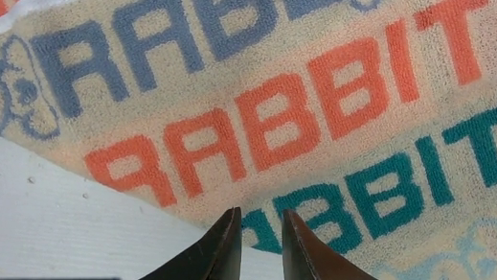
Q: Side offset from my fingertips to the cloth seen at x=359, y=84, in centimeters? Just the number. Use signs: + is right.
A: +4.9
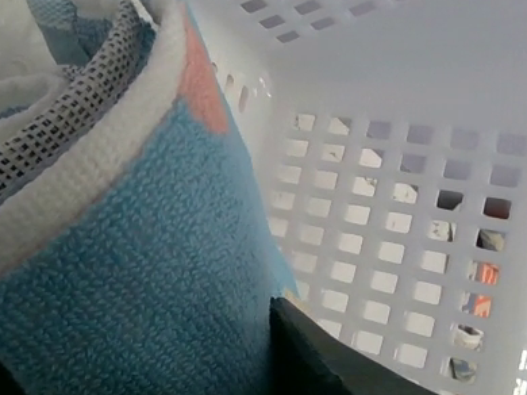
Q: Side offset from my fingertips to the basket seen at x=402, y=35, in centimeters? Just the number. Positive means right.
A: +7.5
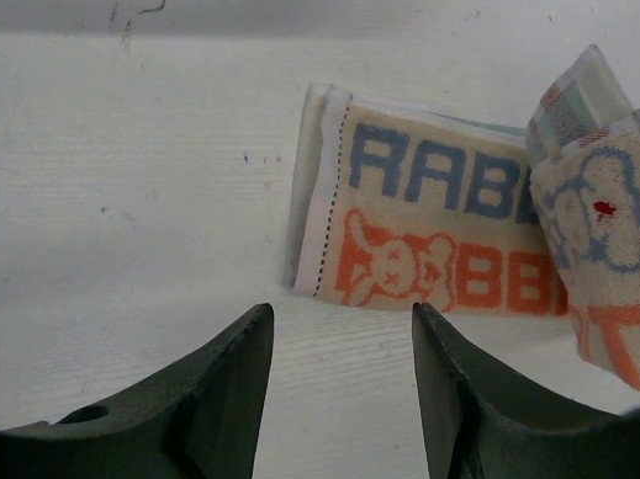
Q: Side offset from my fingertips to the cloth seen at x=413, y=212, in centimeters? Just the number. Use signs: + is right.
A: +3.6
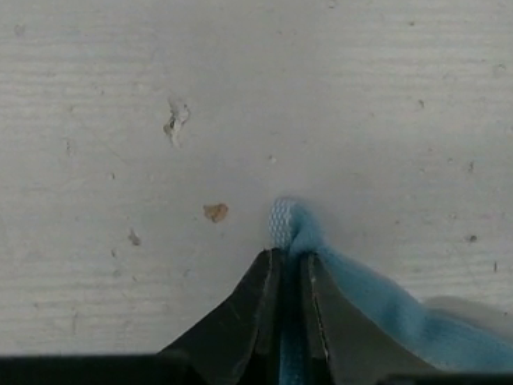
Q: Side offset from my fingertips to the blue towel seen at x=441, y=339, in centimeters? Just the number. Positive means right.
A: +4.3
